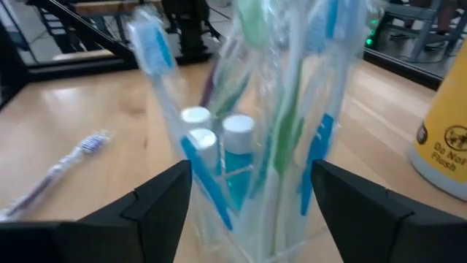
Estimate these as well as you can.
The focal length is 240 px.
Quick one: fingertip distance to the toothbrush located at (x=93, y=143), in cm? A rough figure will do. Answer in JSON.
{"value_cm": 26}

